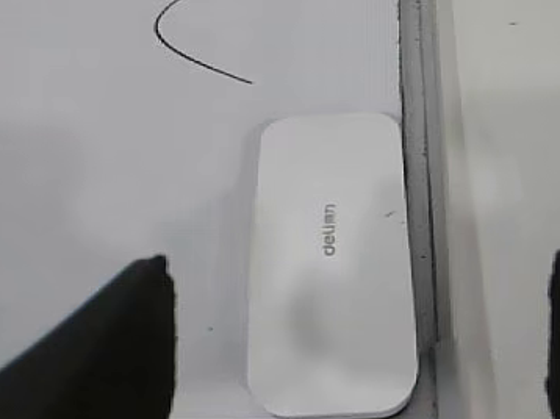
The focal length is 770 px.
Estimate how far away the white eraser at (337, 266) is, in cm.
28.1
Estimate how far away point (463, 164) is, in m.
0.349
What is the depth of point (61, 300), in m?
0.314
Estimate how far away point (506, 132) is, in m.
0.360
